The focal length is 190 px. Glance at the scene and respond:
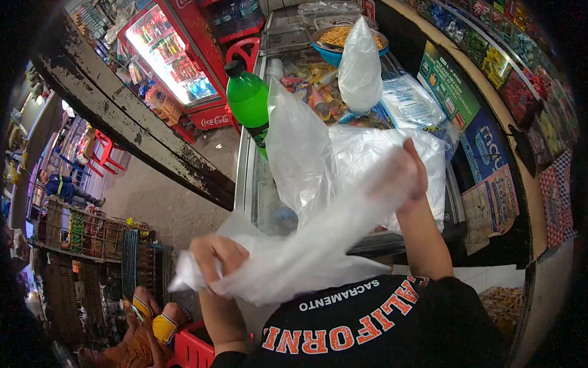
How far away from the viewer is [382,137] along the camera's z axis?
508 mm

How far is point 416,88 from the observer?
0.505m

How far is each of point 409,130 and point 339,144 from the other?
0.715 feet

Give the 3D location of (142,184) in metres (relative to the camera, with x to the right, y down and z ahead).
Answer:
(-2.104, 0.005, 2.040)

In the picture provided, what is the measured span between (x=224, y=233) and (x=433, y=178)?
1.654 ft

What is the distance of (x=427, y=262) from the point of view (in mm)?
214

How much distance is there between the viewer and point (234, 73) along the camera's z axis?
1097 mm

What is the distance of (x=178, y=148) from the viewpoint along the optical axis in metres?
0.408

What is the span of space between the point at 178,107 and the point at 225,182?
1381 mm

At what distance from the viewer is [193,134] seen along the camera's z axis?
6.296 ft

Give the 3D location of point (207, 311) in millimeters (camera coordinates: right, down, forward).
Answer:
(-147, 213, 244)

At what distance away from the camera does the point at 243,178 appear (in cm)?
54.7

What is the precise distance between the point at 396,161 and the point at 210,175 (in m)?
0.523

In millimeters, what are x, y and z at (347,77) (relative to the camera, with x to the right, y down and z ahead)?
(121, -240, 371)

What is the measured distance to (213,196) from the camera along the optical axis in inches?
21.87

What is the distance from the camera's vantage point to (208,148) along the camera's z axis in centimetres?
175.3
